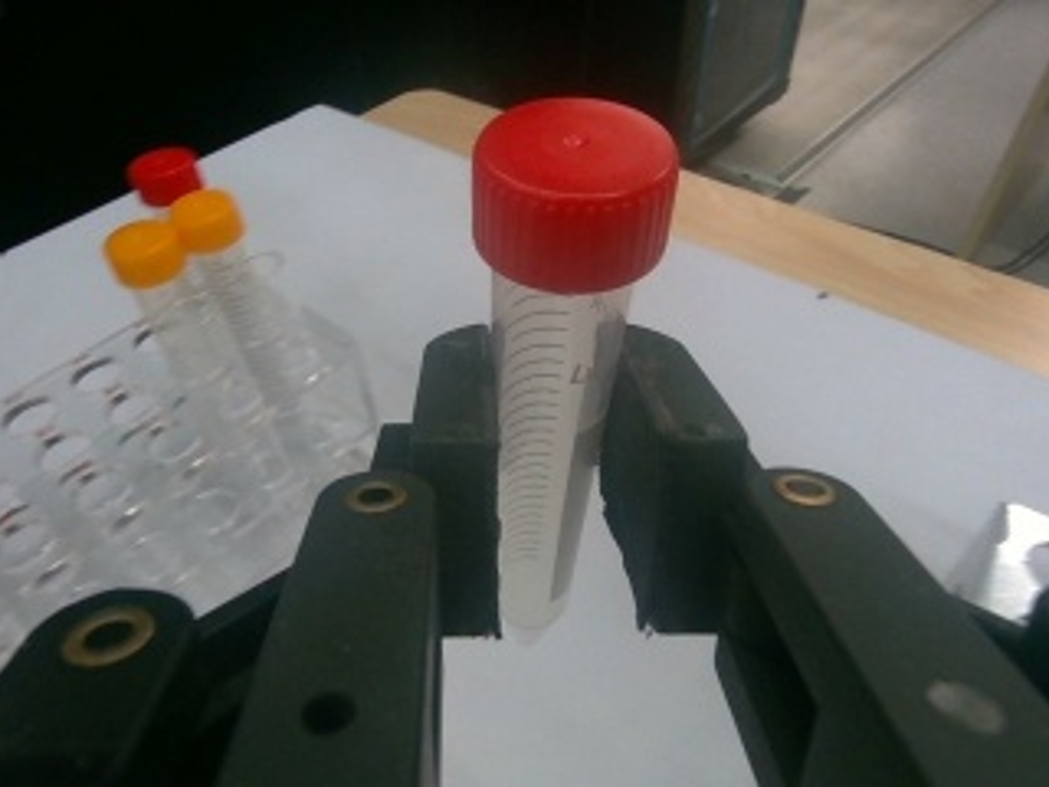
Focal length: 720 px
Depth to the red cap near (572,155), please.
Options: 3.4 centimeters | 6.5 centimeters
6.5 centimeters
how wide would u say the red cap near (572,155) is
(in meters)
0.018 meters
